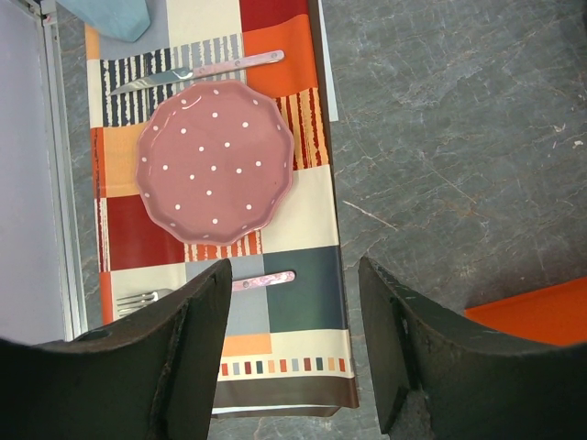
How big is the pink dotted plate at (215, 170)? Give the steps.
Real size: about 19.3 cm
Edges: (215, 82), (215, 244)
Size in pixels = 244 - 82 = 162 px
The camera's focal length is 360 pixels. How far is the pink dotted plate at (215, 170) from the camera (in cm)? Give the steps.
Depth = focal length * real size / size in pixels = 360 * 19.3 / 162 = 42.9 cm
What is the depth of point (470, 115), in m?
0.399
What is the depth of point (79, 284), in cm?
46.7
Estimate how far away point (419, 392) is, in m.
0.077
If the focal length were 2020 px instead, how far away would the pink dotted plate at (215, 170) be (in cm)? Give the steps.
Depth = focal length * real size / size in pixels = 2020 * 19.3 / 162 = 240.7 cm
